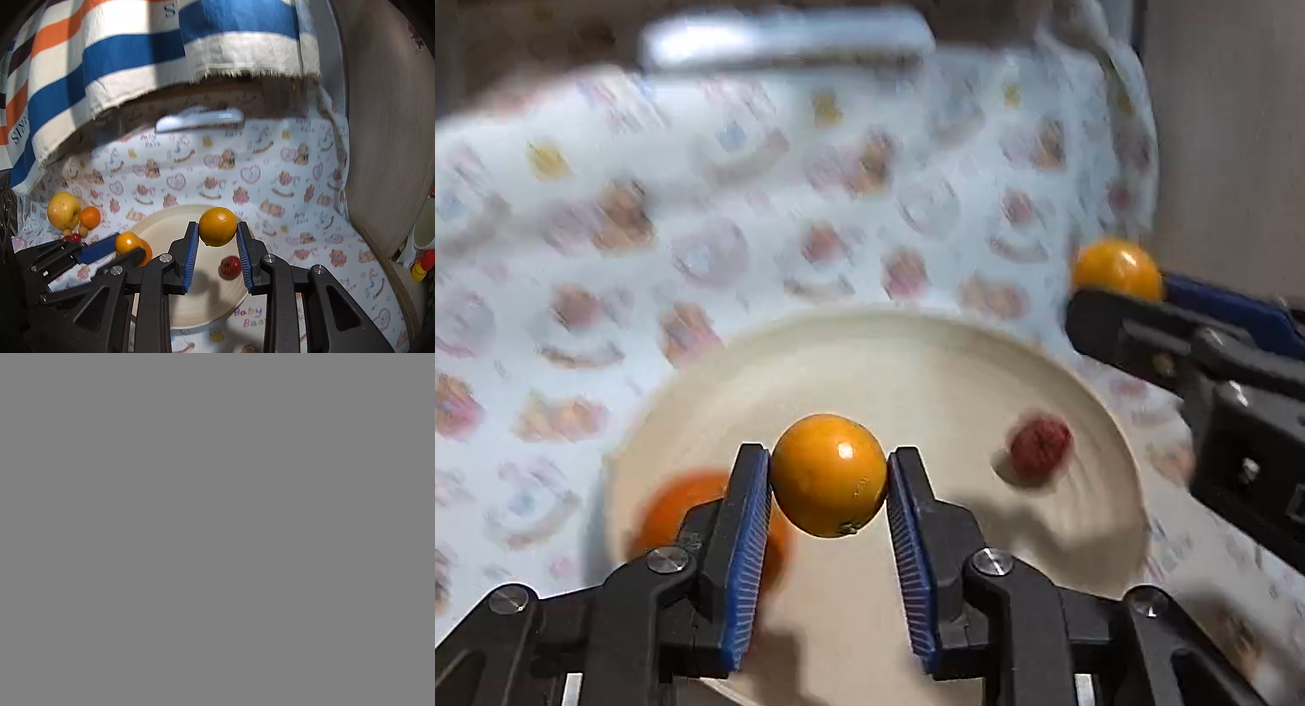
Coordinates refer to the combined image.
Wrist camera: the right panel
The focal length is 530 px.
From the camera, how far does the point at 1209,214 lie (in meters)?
0.323

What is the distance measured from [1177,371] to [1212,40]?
326 millimetres

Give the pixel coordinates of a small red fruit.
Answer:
[1041,446]

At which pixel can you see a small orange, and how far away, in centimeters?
(827, 490), 10.9 centimeters

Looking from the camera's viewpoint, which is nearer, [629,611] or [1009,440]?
[629,611]

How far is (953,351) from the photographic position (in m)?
0.256

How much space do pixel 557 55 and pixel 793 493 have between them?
0.281m

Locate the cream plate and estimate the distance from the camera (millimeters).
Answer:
(896, 352), 258 millimeters

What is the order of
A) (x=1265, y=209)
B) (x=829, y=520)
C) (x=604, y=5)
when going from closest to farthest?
(x=829, y=520) → (x=604, y=5) → (x=1265, y=209)

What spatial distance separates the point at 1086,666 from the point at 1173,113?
0.386 metres

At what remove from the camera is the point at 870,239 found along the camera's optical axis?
11.67 inches

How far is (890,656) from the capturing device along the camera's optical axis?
148 millimetres

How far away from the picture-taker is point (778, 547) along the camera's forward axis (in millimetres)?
153

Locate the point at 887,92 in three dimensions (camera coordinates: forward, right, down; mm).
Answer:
(249, 11, -134)

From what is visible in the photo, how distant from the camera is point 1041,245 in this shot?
32.7 cm

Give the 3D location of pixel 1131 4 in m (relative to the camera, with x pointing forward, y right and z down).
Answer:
(0.307, 0.211, -0.263)

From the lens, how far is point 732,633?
6.9cm

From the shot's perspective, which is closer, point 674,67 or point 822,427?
point 822,427

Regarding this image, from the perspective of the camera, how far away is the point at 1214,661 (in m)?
0.054

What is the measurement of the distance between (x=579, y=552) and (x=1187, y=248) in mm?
426
